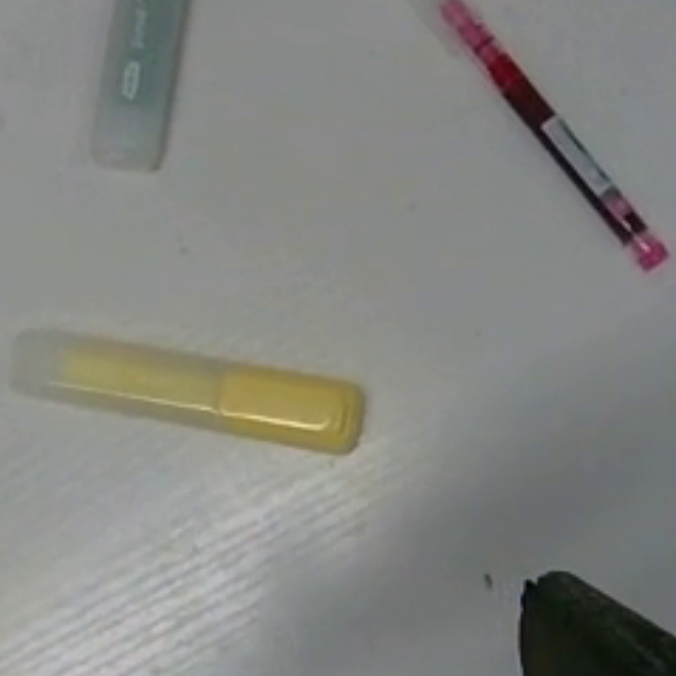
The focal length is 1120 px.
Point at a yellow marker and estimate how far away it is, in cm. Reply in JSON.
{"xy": [140, 380], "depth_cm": 36.8}
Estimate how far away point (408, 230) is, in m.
0.37
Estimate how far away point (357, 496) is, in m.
0.37
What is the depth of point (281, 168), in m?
0.38
